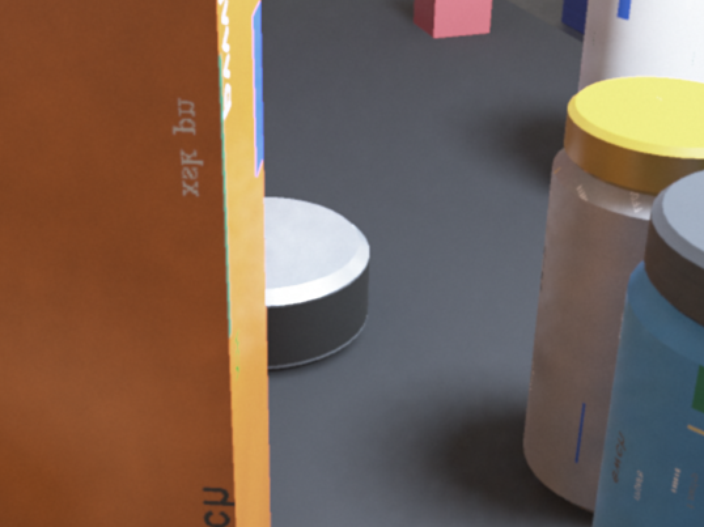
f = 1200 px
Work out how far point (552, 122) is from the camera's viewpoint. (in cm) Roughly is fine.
67 cm
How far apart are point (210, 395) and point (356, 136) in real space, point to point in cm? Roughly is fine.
39 cm
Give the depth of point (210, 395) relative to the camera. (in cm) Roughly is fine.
27 cm
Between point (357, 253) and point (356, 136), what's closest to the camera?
point (357, 253)
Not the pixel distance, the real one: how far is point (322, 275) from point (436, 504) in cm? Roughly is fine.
10 cm
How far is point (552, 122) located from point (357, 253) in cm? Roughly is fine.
25 cm
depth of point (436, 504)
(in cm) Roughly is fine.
38 cm
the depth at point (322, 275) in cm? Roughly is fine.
44 cm
